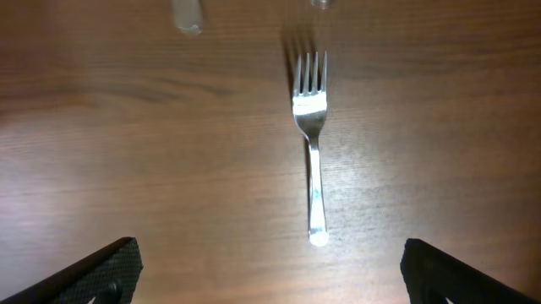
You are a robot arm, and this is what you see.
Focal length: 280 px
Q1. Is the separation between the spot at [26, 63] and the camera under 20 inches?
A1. yep

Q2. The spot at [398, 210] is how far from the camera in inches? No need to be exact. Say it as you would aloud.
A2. ten inches

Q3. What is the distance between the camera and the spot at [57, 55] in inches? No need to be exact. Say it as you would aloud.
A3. seven inches

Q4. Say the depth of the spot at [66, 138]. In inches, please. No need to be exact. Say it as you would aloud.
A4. eight inches

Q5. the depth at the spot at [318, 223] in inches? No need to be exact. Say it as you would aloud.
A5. ten inches

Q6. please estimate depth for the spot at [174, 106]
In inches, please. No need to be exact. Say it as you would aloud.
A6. eight inches

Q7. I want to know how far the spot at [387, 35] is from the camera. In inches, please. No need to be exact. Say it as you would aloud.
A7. seven inches

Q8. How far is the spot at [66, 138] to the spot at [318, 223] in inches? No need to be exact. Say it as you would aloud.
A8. nine inches

